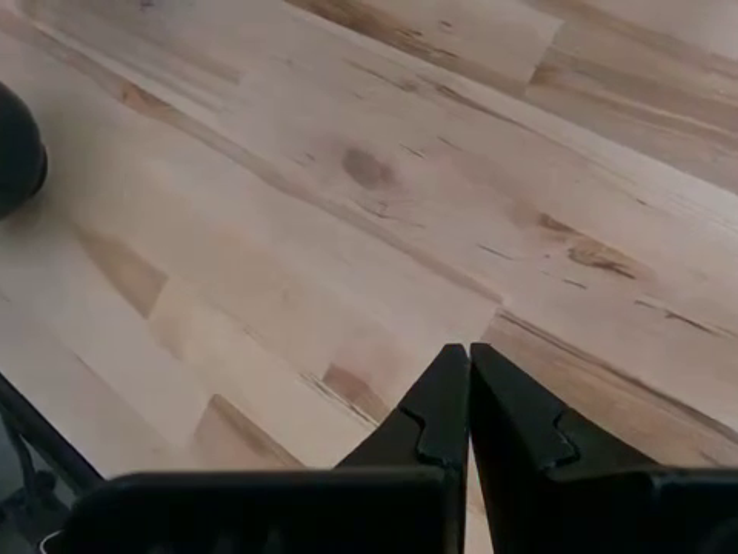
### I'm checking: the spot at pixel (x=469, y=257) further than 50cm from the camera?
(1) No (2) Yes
(1)

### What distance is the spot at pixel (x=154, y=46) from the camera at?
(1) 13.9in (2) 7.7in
(1)

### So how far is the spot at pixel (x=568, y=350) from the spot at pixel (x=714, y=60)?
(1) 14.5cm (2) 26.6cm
(1)

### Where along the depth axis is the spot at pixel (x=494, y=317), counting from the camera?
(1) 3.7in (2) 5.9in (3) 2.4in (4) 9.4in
(4)

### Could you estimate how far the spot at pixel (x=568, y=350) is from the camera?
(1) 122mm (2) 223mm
(2)

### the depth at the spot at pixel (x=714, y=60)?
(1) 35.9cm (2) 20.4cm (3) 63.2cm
(2)

